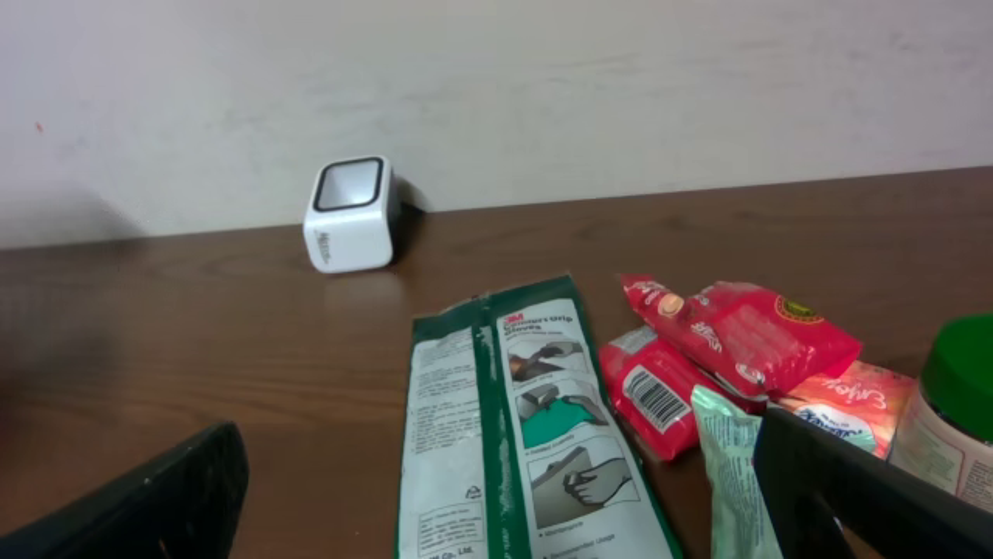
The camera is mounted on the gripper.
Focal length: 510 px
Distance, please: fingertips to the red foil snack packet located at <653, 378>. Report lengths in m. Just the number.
0.218
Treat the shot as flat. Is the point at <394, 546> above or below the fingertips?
Below.
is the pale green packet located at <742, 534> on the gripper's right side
Yep.
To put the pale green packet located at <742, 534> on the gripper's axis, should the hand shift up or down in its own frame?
down
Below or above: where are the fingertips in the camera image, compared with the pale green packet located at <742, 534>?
Above.
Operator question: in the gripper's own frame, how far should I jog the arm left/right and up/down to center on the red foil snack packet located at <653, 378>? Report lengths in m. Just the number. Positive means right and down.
(0.092, 0.102)
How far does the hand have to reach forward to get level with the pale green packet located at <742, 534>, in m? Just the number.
0.075
